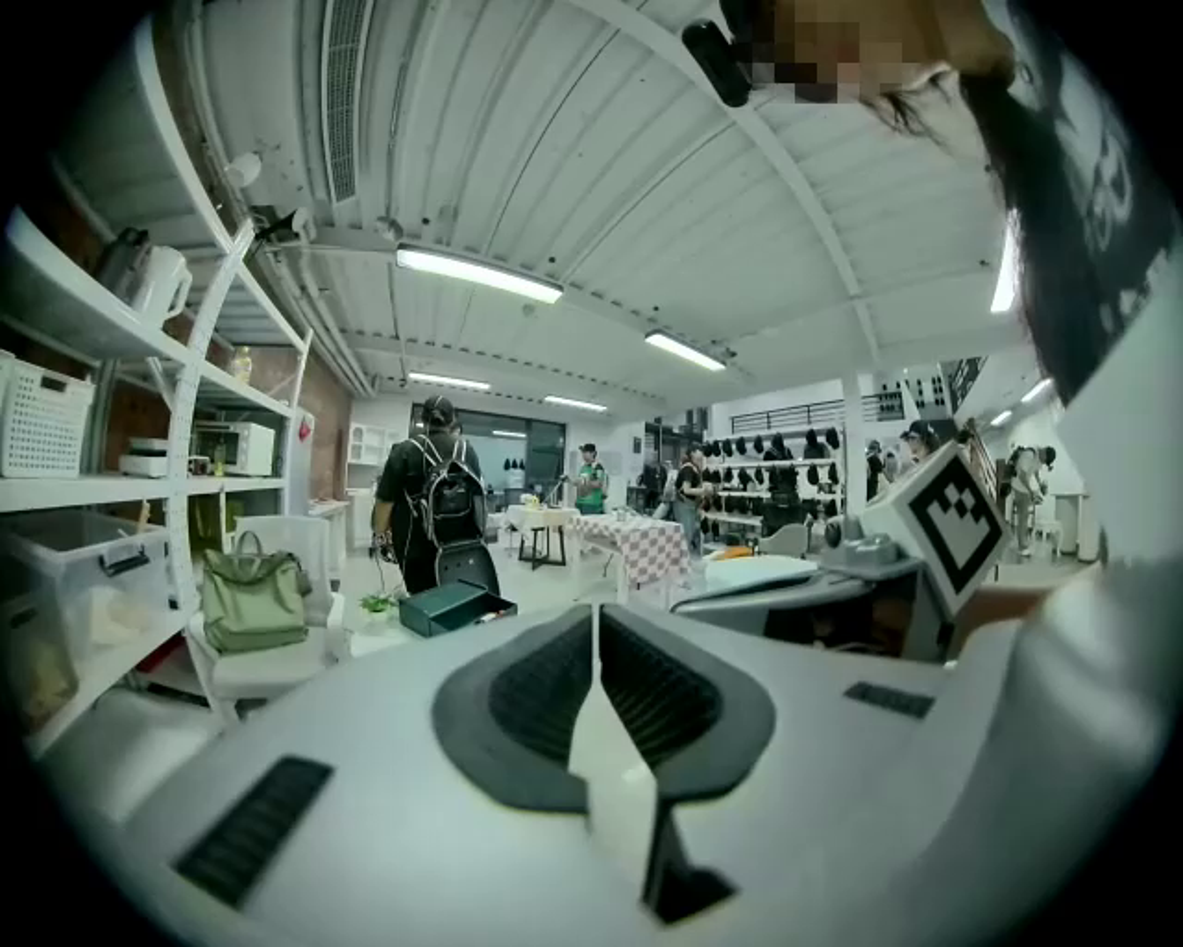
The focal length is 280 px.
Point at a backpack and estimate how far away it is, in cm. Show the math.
Position in the image: (450, 507)
Edge pixels: (422, 491), (483, 491)
Apparent size = 483 - 422 = 61 px
Real size ≈ 31.2 cm
Distance = focal length * real size / apparent size = 280 * 31.2 / 61 = 143.2 cm
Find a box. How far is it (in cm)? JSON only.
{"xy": [440, 609], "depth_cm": 65.3}
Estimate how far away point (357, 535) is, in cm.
317.3
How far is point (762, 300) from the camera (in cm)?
215.3
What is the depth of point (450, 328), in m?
2.94
